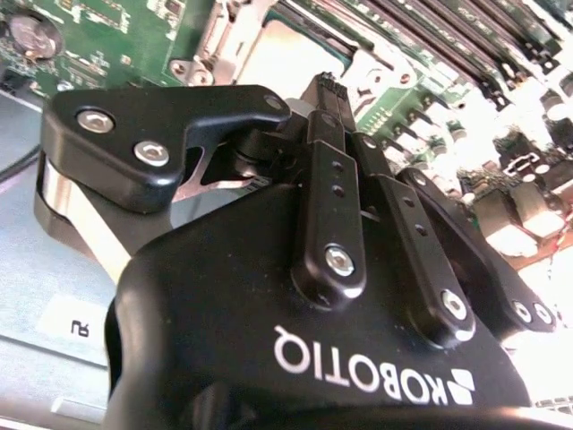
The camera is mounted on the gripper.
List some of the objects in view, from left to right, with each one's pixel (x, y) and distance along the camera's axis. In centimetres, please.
green circuit board: [107, 43]; 17.2 cm
green circuit board: [433, 76]; 16.3 cm
black memory slot: [485, 51]; 14.8 cm
black memory slot: [495, 97]; 15.3 cm

